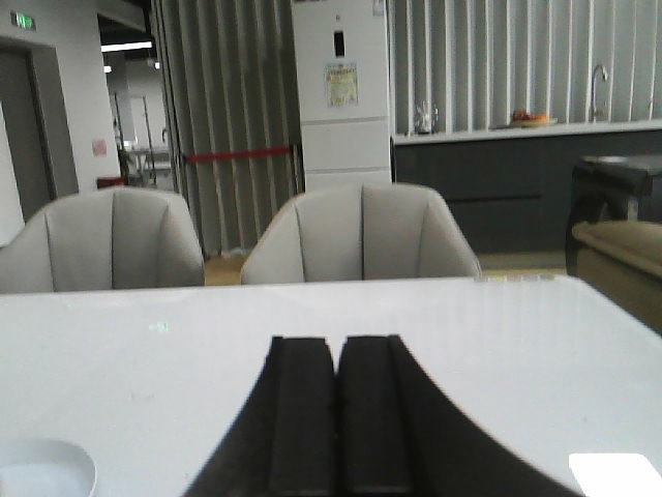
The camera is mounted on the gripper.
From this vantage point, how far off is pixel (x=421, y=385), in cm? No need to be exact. about 9 cm
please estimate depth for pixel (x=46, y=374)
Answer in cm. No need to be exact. about 65 cm
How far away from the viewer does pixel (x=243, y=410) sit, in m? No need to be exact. about 0.09 m
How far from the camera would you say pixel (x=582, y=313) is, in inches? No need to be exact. about 30 in
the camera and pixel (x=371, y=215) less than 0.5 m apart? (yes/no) no
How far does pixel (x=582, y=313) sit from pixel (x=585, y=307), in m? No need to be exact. about 0.03 m
